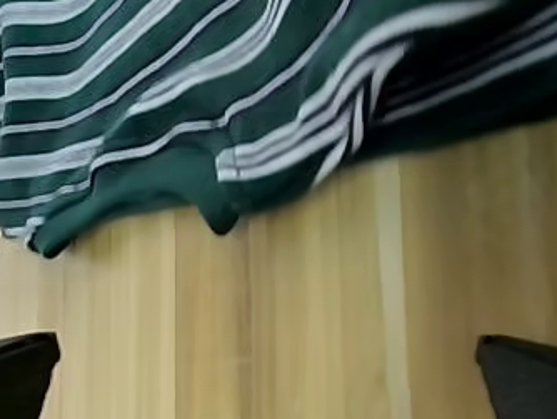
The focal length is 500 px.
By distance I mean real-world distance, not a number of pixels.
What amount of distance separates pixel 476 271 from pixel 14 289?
0.25 metres

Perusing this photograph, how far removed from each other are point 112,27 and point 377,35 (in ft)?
0.44

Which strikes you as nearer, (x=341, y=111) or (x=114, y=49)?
(x=341, y=111)

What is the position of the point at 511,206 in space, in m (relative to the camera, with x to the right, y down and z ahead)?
(0.051, 0.000, 0.114)

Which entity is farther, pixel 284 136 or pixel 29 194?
pixel 29 194

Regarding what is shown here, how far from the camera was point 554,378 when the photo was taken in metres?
0.07

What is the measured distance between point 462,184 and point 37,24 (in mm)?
218

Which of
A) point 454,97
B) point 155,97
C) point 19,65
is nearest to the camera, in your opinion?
point 454,97

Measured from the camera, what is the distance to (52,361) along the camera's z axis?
0.290 ft

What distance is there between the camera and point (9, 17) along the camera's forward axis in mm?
258

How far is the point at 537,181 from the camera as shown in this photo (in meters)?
0.11

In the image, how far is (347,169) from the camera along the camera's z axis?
0.14 m

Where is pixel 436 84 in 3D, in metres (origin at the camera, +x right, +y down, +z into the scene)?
(0.036, -0.028, 0.123)

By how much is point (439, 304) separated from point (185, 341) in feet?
0.31

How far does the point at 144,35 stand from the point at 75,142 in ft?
0.19

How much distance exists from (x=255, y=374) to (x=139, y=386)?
6.4 centimetres

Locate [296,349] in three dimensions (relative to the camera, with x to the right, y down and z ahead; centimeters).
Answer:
(0.5, 4.1, 14.4)

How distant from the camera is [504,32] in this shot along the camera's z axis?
0.375 feet

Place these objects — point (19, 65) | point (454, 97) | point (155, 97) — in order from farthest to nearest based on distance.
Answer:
point (19, 65), point (155, 97), point (454, 97)

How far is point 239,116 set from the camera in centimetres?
16.0

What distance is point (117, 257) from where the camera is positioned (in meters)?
0.21

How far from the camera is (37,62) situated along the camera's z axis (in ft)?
0.81

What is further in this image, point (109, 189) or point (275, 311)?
point (109, 189)
